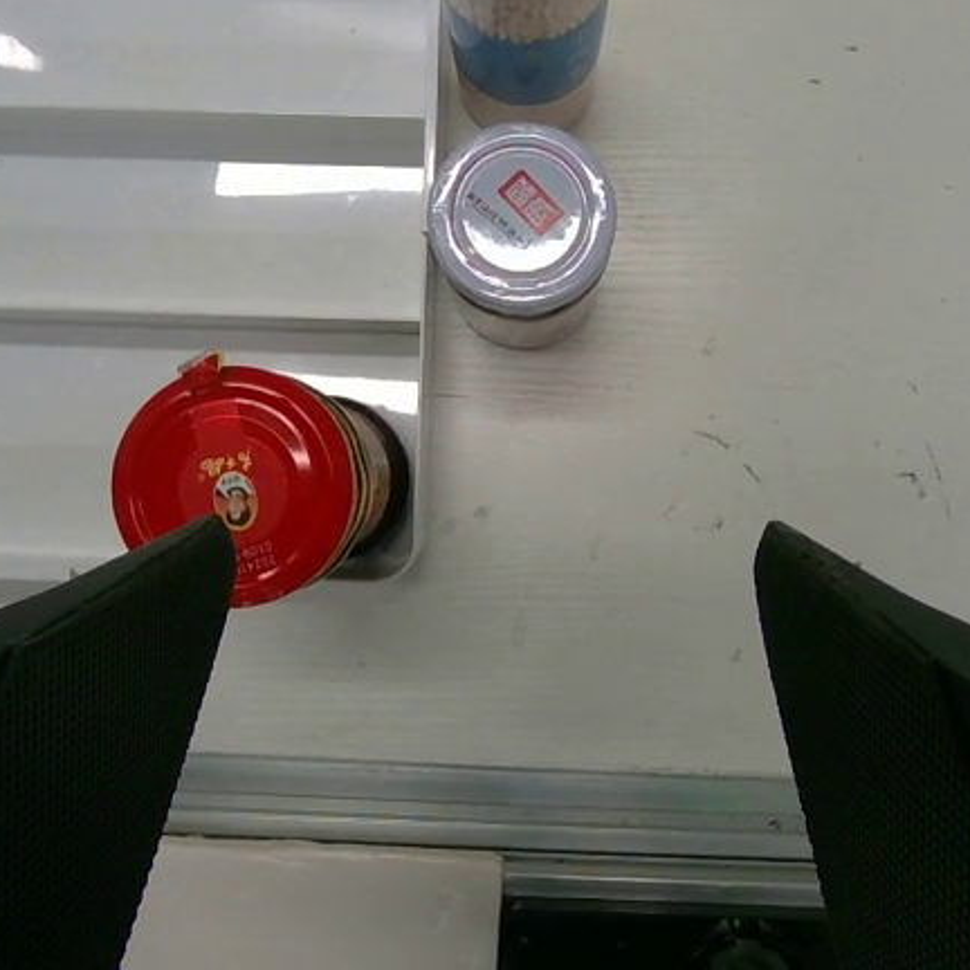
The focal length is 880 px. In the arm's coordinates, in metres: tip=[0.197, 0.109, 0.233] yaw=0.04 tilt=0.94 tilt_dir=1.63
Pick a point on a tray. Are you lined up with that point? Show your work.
Tray: at (34, 187)
Going straight down, the gripper lands at: (528, 512)
Error right in the picture ≈ -0.213 m
Error up in the picture ≈ 0.139 m
Picture right, in the arm's axes = (cos(yaw), sin(yaw)) = (cos(0.04), sin(0.04)) = (0.999, 0.040)
Picture up, in the arm's axes = (-sin(yaw), cos(yaw)) = (-0.040, 0.999)
Move = error right × picture right + error up × picture up = -0.213 × (0.999, 0.040) + 0.139 × (-0.040, 0.999) = (-0.218, 0.130) m
Goal = tip + move = (0.197, 0.109) + (-0.218, 0.130) = (-0.021, 0.239) m
Length of the move = √((-0.218)² + 0.130²) = 0.254 m
Lined up (within 0.02 m)? 0.254 ≥ 0.02, so no
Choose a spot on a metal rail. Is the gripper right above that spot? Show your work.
Metal rail: at (481, 802)
Going straight down, the gripper lands at: (528, 512)
Error right in the picture ≈ -0.019 m
Error up in the picture ≈ -0.123 m
Picture right, in the arm's axes = (cos(yaw), sin(yaw)) = (cos(0.04), sin(0.04)) = (0.999, 0.040)
Picture up, in the arm's axes = (-sin(yaw), cos(yaw)) = (-0.040, 0.999)
Move = error right × picture right + error up × picture up = -0.019 × (0.999, 0.040) + (-0.123) × (-0.040, 0.999) = (-0.014, -0.124) m
Goal = tip + move = (0.197, 0.109) + (-0.014, -0.124) = (0.183, -0.015) m
Length of the move = √((-0.014)² + (-0.124)²) = 0.125 m
Lined up (within 0.02 m)? 0.125 ≥ 0.02, so no
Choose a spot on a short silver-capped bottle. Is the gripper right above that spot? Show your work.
Short silver-capped bottle: at (522, 218)
Going straight down, the gripper lands at: (528, 512)
Error right in the picture ≈ 0.001 m
Error up in the picture ≈ 0.096 m
Picture right, in the arm's axes = (cos(yaw), sin(yaw)) = (cos(0.04), sin(0.04)) = (0.999, 0.040)
Picture up, in the arm's axes = (-sin(yaw), cos(yaw)) = (-0.040, 0.999)
Move = error right × picture right + error up × picture up = 0.001 × (0.999, 0.040) + 0.096 × (-0.040, 0.999) = (-0.003, 0.096) m
Goal = tip + move = (0.197, 0.109) + (-0.003, 0.096) = (0.194, 0.205) m
Length of the move = √((-0.003)² + 0.096²) = 0.096 m
Lined up (within 0.02 m)? 0.096 ≥ 0.02, so no
